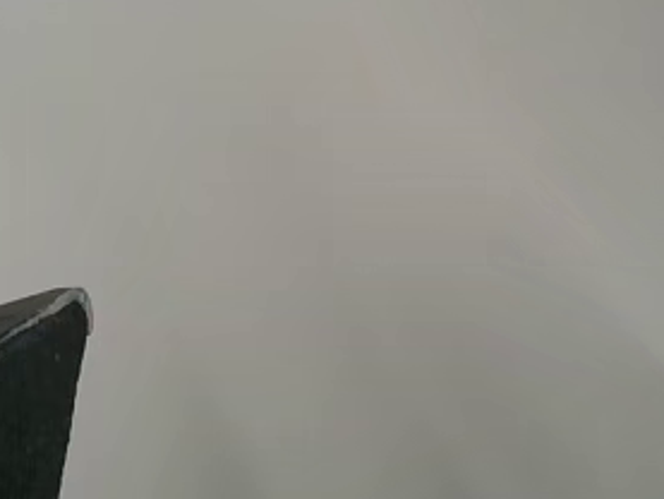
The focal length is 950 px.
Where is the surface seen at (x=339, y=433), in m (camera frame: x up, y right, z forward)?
(-0.028, 0.001, 0.147)

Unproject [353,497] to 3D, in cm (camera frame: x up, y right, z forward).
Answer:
(-3.7, 0.3, 14.2)

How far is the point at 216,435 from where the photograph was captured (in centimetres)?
14.4

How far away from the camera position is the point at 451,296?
16.1 cm

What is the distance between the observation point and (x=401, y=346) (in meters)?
0.156

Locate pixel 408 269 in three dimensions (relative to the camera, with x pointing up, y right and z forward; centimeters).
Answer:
(-0.3, 1.3, 16.4)

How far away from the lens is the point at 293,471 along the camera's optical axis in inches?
5.63

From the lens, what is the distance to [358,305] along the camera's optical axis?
16.0 centimetres

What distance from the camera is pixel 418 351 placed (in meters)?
0.155

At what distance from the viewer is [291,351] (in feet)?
0.507

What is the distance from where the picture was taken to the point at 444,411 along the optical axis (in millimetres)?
149

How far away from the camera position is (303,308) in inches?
6.28
